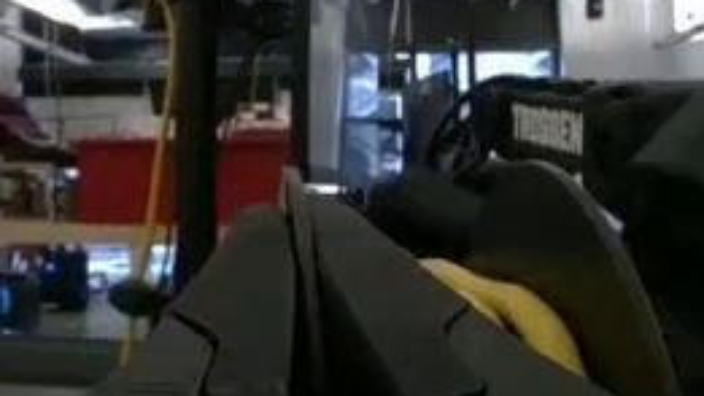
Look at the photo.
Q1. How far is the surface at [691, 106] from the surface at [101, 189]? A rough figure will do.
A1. 181 cm

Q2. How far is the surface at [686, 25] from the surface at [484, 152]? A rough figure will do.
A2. 534 cm

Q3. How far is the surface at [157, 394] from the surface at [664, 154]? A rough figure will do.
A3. 19 cm

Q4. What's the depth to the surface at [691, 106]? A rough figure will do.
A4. 24 cm

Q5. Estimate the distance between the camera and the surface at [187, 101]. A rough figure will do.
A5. 92 cm

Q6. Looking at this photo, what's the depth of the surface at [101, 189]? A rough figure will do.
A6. 193 cm

